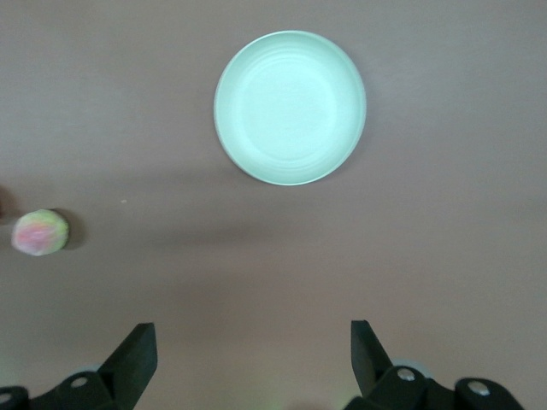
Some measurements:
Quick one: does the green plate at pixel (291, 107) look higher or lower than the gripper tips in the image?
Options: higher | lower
higher
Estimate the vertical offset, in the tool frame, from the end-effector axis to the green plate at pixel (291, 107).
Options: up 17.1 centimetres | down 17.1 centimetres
up 17.1 centimetres
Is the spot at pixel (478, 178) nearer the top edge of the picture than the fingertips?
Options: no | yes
yes
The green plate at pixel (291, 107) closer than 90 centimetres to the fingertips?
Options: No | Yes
Yes
